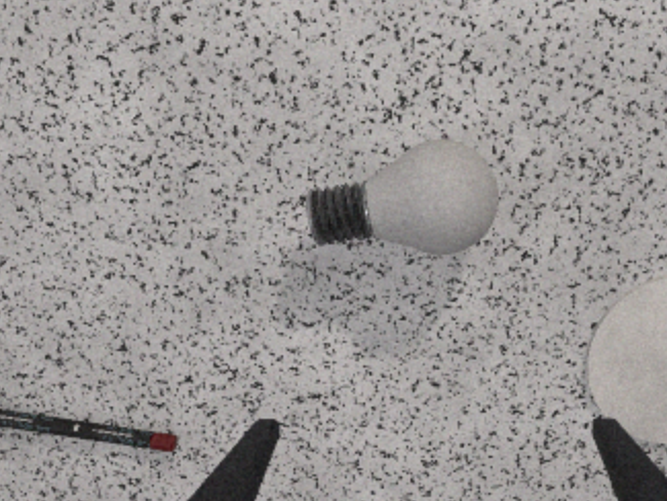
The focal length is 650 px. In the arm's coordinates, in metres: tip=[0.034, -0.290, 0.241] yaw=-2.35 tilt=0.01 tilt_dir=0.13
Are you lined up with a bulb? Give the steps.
Bulb: pixel (413, 202)
Spot straight below the gripper: (437, 240)
Error right in the picture ≈ -0.008 m
Error up in the picture ≈ 0.028 m
Picture right, in the arm's axes = (cos(yaw), sin(yaw)) = (cos(-2.35), sin(-2.35)) = (-0.703, -0.711)
Picture up, in the arm's axes = (-sin(yaw), cos(yaw)) = (0.711, -0.703)
Move = error right · picture right + error up · picture up = -0.008 · (-0.703, -0.711) + 0.028 · (0.711, -0.703) = (0.026, -0.014) m
Target = tip + move = (0.034, -0.290) + (0.026, -0.014) = (0.060, -0.304) m
Distance to move = √(0.026² + (-0.014)²) = 0.030 m
Lined up (within 0.02 m)? 0.030 ≥ 0.02, so no
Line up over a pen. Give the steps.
Pen: pixel (64, 428)
Spot straight below the gripper: (437, 240)
Error right in the picture ≈ -0.193 m
Error up in the picture ≈ -0.096 m
Picture right, in the arm's axes = (cos(yaw), sin(yaw)) = (cos(-2.35), sin(-2.35)) = (-0.703, -0.711)
Picture up, in the arm's axes = (-sin(yaw), cos(yaw)) = (0.711, -0.703)
Move = error right · picture right + error up · picture up = -0.193 · (-0.703, -0.711) + (-0.096) · (0.711, -0.703) = (0.067, 0.205) m
Target = tip + move = (0.034, -0.290) + (0.067, 0.205) = (0.101, -0.085) m
Distance to move = √(0.067² + 0.205²) = 0.216 m
Lined up before moving (within 0.02 m)? 0.216 ≥ 0.02, so no
